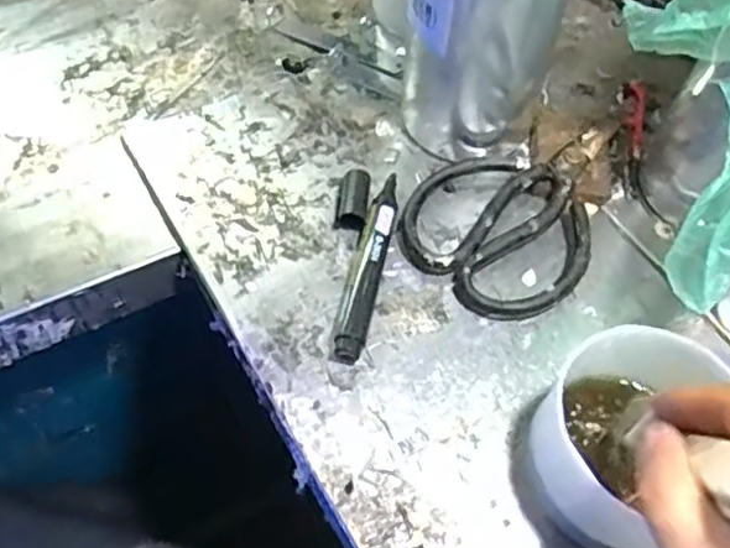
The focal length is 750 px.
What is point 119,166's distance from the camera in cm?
46.0

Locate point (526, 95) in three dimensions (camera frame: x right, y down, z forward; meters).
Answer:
(0.101, -0.112, 0.467)

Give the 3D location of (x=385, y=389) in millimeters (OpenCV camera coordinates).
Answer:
(10, 59, 383)

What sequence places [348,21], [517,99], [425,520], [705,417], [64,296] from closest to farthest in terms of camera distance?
1. [705,417]
2. [425,520]
3. [64,296]
4. [517,99]
5. [348,21]

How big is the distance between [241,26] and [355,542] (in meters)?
0.385

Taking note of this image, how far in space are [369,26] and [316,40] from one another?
41mm

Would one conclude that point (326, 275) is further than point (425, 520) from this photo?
Yes

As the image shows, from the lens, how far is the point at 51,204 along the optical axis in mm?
442

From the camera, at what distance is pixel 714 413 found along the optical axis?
0.239 m

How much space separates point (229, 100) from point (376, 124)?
0.099m

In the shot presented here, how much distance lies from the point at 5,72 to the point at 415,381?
0.354 meters

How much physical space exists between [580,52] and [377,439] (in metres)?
0.358

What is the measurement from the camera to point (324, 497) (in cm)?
35.0

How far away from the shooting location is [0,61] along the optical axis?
0.515m

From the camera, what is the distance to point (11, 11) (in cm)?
54.1

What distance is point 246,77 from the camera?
516 millimetres

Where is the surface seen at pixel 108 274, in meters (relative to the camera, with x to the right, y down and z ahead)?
(-0.144, 0.000, 0.419)

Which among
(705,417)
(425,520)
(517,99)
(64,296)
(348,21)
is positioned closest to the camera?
(705,417)

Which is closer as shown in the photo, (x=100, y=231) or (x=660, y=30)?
(x=660, y=30)

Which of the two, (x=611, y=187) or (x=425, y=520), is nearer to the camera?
(x=425, y=520)

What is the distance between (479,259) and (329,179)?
0.107 meters

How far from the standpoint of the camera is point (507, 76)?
440 mm

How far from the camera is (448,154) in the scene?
48.4 centimetres
